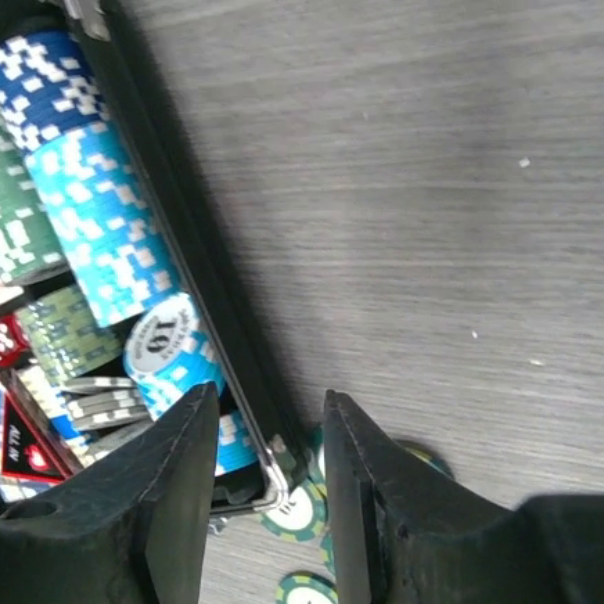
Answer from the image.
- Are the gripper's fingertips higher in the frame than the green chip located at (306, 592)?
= yes
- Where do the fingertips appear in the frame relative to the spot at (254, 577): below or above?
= above
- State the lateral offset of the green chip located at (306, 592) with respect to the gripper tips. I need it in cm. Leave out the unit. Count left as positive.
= -1.6
